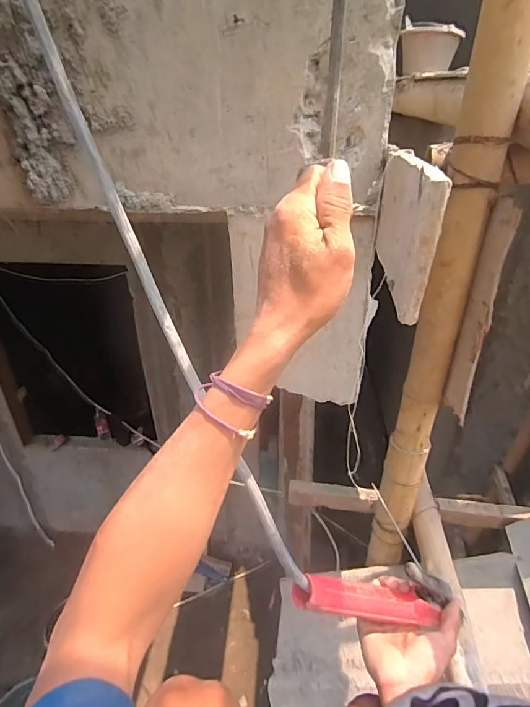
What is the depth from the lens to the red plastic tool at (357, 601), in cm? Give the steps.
Opposite edges: (292, 589), (441, 614)
True size across the line of sight ≈ 16.3 cm
Apparent size = √((441 − 292)² + (614 − 589)²) = 151 px
Focal length ≈ 430 px
Depth = focal length × true size ÷ apparent size = 430 × 16.3 ÷ 151 = 46.4 cm
